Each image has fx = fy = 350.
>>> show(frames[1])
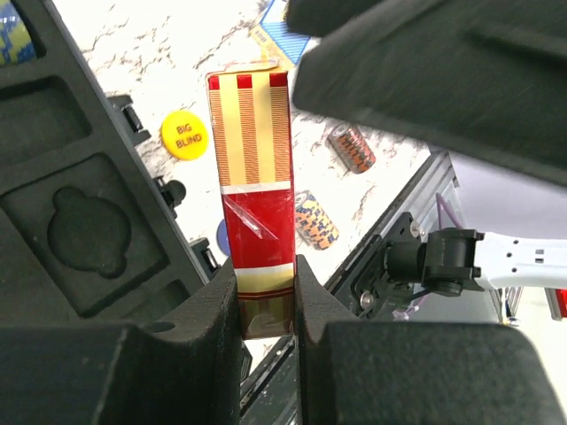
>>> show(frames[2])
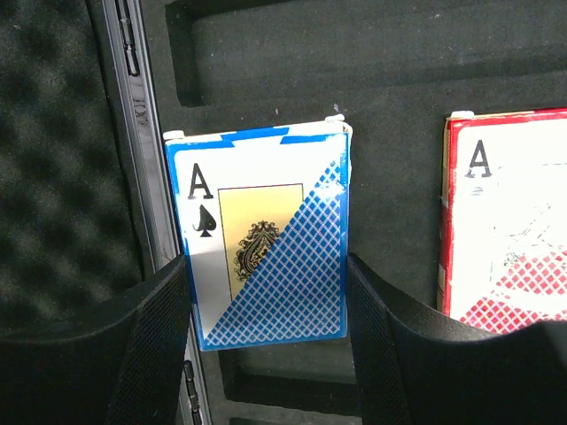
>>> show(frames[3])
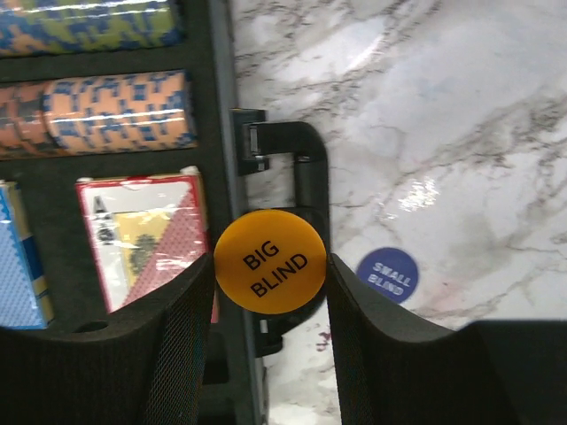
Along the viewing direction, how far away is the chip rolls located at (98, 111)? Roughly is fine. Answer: 17 cm
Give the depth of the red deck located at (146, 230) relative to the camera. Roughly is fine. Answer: 19 cm
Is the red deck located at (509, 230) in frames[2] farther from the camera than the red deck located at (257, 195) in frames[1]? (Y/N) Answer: Y
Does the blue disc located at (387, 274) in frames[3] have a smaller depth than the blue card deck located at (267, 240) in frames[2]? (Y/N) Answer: N
